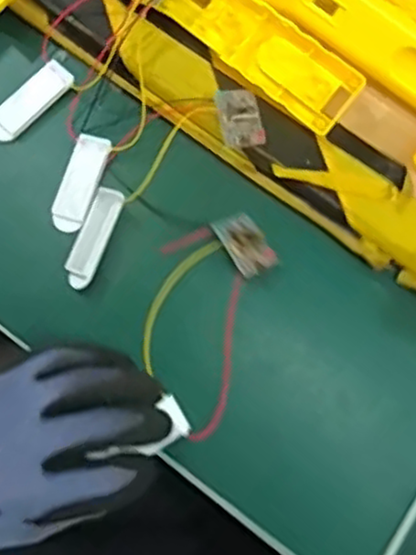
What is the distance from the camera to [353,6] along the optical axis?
0.385 meters

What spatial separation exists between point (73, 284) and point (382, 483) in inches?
7.96

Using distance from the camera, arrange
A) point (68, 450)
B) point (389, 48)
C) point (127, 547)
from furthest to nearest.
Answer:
point (127, 547) > point (389, 48) > point (68, 450)

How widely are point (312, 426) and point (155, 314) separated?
107 millimetres

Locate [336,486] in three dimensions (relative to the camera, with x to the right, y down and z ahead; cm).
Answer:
(7.0, 11.2, 41.2)

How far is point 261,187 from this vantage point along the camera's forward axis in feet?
1.364

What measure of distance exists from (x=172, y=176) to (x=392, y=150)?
0.134 metres

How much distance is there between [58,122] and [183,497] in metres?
0.263

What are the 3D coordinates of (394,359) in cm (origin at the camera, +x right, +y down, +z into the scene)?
(10.7, 4.5, 41.7)

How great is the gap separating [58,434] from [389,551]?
0.187 metres

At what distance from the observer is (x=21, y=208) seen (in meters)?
0.409

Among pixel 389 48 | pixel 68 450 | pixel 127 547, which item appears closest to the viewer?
pixel 68 450

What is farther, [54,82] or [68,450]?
[54,82]

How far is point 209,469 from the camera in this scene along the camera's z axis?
405 mm

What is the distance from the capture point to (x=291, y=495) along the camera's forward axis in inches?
16.21

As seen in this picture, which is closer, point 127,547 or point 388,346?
point 388,346

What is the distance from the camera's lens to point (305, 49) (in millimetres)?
397

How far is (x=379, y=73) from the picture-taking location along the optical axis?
1.308 ft

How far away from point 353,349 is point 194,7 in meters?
0.225

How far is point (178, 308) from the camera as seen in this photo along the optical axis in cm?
40.9

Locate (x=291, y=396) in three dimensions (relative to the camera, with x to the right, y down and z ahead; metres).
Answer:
(0.047, 0.064, 0.413)

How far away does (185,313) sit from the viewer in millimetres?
409
